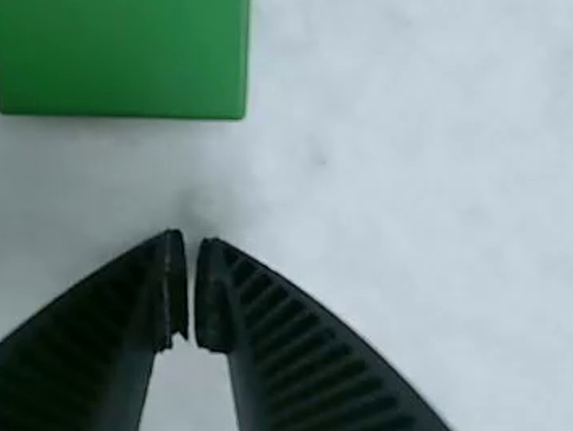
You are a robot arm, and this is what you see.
In the actual world, pixel (399, 288) is how far from pixel (457, 367), in cm?

The distance is about 2.0 cm.

Tell me the depth offset from pixel (66, 355) to pixel (259, 184). Use cm.

Around 2.2 cm deeper.

Work out how far pixel (66, 355) is from pixel (331, 220). Use cm.

Approximately 4.8 cm.

I need to know which of pixel (457, 367) and pixel (110, 276) is farther from the camera.

Pixel (457, 367) is more distant.

If I'm looking through this camera, how far away is pixel (331, 220), in cm?

It's roughly 12.1 cm from the lens.

distance camera pixel (399, 288)
Use cm.

Roughly 12.7 cm from the viewpoint.

